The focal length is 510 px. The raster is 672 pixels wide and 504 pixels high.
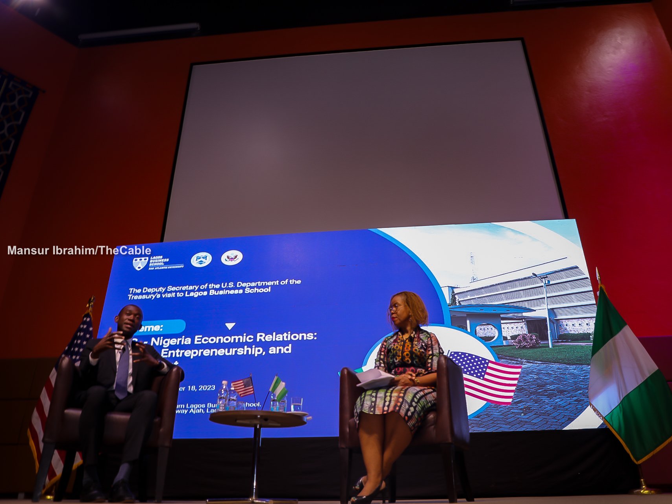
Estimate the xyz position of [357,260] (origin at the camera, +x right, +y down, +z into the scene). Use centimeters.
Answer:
(16, 6, 366)

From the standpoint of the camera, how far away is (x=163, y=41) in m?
5.37

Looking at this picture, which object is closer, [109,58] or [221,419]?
[221,419]

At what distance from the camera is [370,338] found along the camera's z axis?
340 centimetres

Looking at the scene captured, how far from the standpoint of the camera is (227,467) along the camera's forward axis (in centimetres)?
324

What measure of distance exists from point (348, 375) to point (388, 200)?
2.01 metres

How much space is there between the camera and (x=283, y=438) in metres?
3.27

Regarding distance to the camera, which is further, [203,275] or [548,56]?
[548,56]

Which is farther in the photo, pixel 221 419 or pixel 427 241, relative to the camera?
pixel 427 241

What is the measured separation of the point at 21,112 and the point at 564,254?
15.9 feet

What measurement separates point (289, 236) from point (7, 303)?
100 inches

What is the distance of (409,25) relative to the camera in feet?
16.4

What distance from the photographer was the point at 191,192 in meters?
4.47

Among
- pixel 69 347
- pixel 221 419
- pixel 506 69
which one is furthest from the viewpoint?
pixel 506 69

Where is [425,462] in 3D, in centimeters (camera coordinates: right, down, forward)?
(55, 129, 309)

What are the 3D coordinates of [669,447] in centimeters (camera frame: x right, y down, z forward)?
(202, 118, 302)

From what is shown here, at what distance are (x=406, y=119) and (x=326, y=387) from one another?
2.46 metres

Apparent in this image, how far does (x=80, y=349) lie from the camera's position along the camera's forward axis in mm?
3623

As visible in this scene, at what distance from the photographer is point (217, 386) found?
3435mm

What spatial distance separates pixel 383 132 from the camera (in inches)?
175

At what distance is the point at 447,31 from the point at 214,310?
3461 millimetres

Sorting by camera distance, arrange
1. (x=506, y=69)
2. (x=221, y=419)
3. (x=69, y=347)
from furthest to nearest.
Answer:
(x=506, y=69) > (x=69, y=347) > (x=221, y=419)

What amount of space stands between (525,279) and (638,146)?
172 cm
